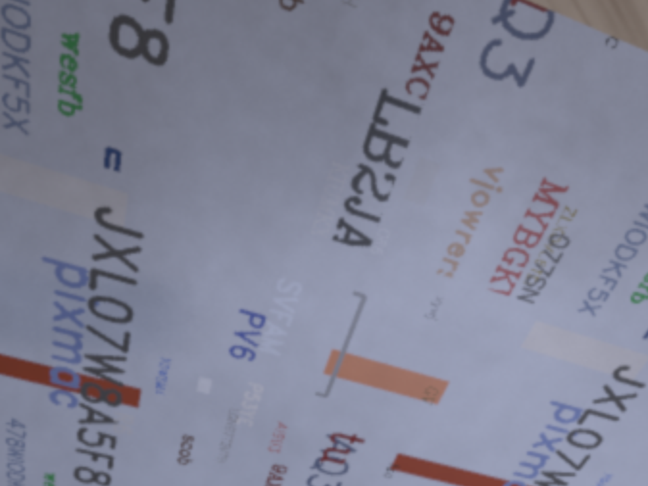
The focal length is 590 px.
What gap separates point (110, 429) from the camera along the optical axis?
18.3 centimetres

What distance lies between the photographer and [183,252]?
149 millimetres

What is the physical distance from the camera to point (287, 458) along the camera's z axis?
18.1 cm

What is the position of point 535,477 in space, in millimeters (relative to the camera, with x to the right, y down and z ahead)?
(66, 74, 173)

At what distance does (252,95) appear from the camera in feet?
0.420

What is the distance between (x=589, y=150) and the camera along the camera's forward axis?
0.401ft

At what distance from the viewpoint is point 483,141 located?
0.125m

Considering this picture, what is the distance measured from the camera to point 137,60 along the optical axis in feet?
0.421

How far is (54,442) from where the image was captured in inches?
7.42

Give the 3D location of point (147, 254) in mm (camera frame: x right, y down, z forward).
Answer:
(-41, 3, 151)

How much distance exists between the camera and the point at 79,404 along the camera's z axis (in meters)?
0.179

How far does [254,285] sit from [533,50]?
0.084m

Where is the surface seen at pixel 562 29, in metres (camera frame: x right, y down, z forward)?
(0.046, -0.041, 0.112)
